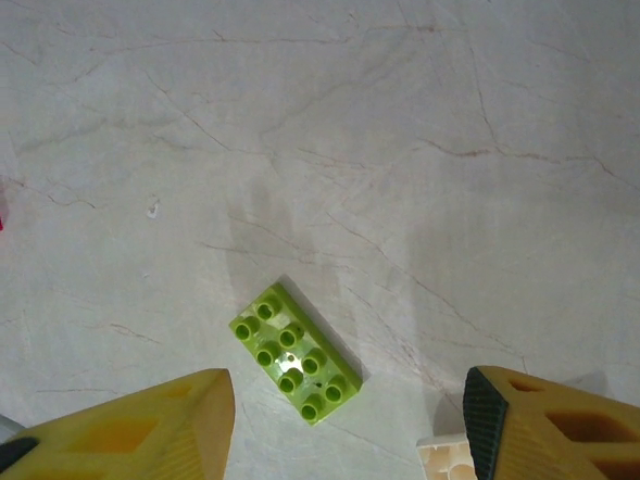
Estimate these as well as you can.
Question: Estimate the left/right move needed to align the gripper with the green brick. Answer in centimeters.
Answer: 2.3 to the left

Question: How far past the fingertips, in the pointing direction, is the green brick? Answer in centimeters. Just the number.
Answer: 8.5

